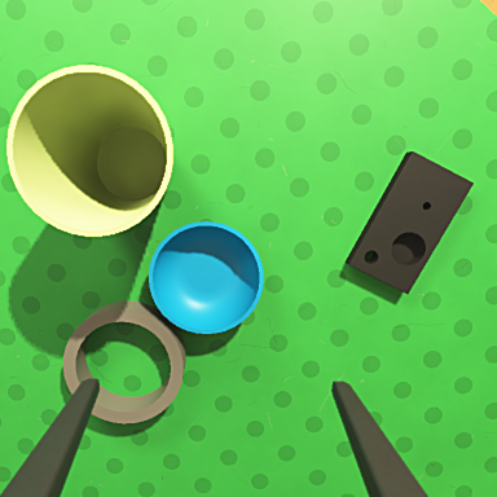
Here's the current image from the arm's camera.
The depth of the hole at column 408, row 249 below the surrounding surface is 11 mm.
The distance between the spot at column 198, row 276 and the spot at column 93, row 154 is 125 mm.
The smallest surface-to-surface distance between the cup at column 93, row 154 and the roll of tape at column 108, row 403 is 77 mm.
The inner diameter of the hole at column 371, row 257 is 11 mm.
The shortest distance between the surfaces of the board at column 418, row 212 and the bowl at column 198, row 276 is 71 mm.
